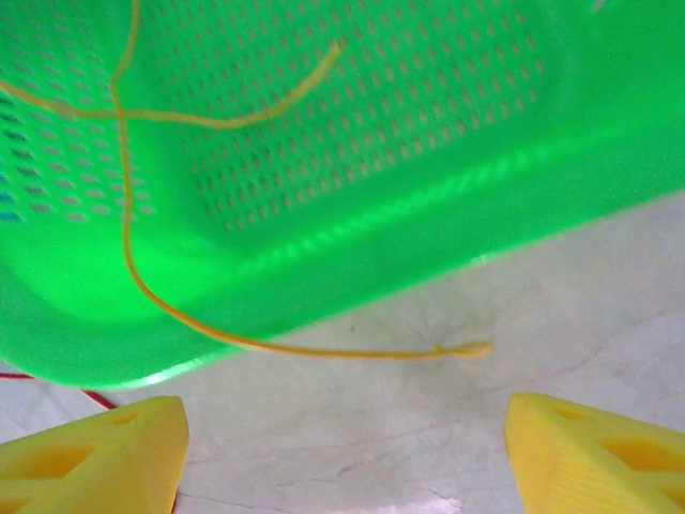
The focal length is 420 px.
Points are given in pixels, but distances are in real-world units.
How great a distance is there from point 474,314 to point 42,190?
182 mm

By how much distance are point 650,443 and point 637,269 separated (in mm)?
134

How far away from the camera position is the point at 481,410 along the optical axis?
191 millimetres

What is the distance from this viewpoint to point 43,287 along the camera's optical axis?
0.135 metres

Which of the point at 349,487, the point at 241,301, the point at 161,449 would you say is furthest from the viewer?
the point at 349,487

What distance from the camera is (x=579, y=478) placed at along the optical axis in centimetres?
6.6

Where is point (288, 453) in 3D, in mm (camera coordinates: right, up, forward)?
(-24, -97, 209)

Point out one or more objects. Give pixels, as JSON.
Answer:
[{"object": "yellow-orange cable", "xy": [354, 351]}]

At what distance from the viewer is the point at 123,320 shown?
129 millimetres

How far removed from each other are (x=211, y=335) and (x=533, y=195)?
0.087m

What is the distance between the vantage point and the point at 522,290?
0.612ft

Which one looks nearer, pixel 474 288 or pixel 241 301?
pixel 241 301

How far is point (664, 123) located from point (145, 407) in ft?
0.430

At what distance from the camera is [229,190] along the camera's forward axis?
0.210 m

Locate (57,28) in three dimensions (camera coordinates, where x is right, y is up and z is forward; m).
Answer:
(-0.126, 0.104, 0.188)

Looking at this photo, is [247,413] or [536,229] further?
[247,413]

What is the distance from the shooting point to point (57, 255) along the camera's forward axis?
0.146 m

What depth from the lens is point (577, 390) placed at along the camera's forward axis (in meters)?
0.183
